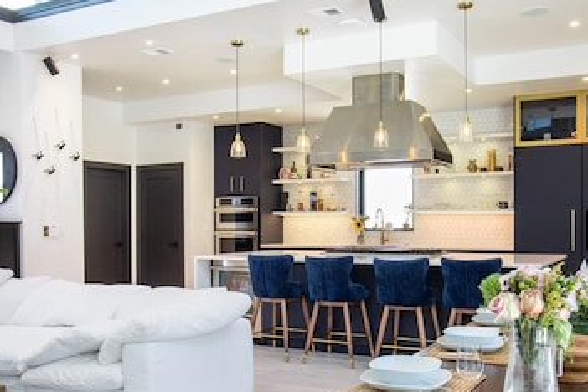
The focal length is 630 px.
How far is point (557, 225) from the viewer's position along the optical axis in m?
7.65

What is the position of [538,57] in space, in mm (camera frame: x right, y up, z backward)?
(2705, 1516, -7019)

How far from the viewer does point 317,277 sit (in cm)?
552

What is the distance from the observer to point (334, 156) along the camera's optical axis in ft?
21.9

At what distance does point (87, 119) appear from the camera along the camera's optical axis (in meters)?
9.52

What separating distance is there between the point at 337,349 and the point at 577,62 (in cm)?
401

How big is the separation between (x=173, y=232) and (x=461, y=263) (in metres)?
5.91

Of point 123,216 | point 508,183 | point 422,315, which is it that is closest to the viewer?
point 422,315

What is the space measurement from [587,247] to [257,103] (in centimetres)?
466

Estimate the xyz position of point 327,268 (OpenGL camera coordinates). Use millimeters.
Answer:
(295, -639, -5465)

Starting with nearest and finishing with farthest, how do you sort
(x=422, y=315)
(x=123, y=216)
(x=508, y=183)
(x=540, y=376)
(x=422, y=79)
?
(x=540, y=376) → (x=422, y=315) → (x=422, y=79) → (x=508, y=183) → (x=123, y=216)

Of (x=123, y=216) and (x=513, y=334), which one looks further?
(x=123, y=216)

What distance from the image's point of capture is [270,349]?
6159 millimetres

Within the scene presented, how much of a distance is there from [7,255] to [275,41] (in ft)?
11.9

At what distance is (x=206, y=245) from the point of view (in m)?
10.1

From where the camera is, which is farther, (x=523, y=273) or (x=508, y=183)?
(x=508, y=183)

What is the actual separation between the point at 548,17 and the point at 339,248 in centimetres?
373

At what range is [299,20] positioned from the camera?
596 centimetres

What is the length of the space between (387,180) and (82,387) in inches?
261

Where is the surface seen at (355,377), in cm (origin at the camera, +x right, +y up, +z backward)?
(49, -144, -490)

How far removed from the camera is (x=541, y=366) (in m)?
1.33

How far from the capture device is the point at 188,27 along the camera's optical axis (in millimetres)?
6237

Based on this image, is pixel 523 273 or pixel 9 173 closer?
pixel 523 273
